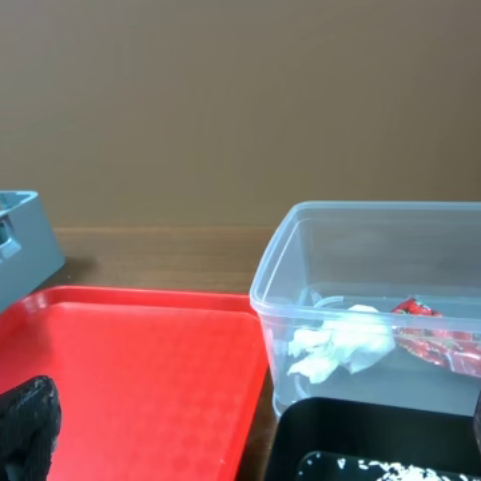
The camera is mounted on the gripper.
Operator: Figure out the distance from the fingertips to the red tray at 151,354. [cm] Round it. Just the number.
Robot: 32
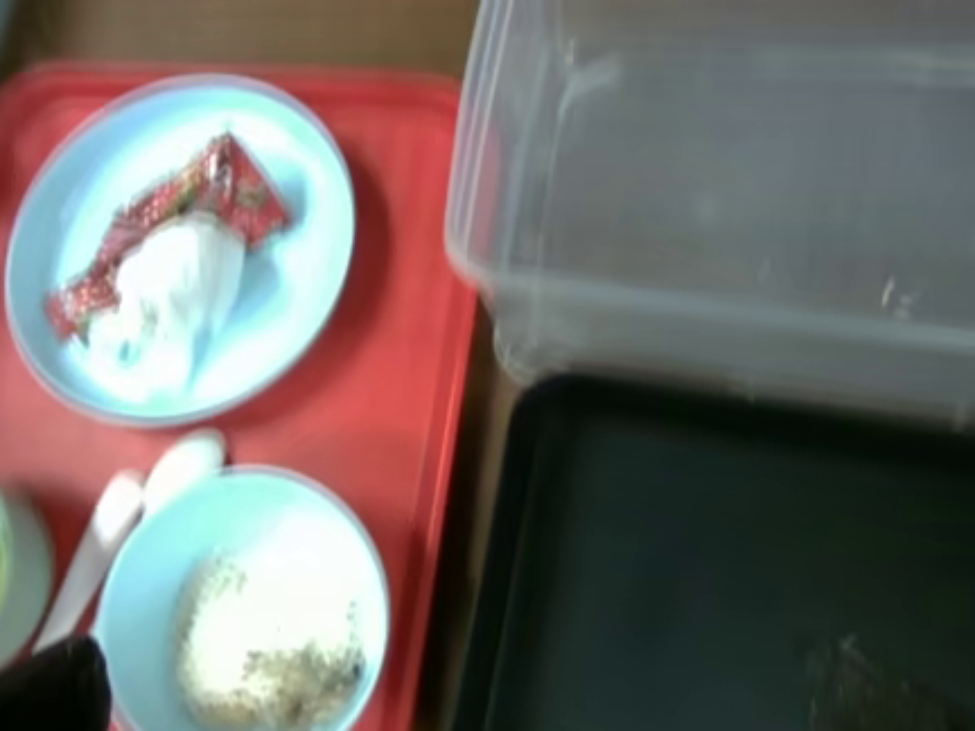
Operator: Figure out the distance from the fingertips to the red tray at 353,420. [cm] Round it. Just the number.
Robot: 26
